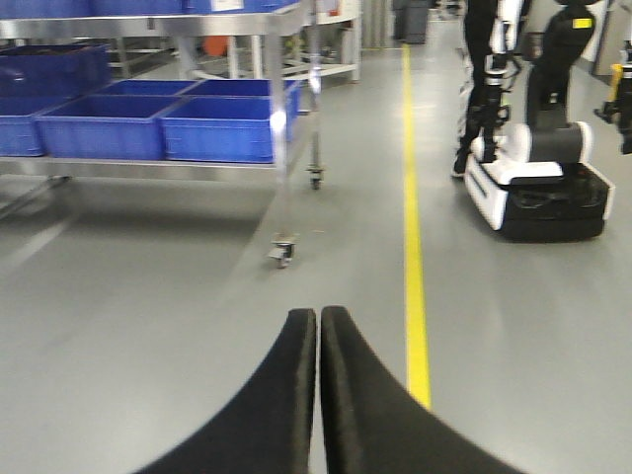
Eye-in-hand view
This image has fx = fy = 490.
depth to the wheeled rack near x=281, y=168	1.7 meters.
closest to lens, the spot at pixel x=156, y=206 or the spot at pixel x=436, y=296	The spot at pixel x=436, y=296.
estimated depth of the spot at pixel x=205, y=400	1.3 meters.
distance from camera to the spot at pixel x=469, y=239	2.0 meters.
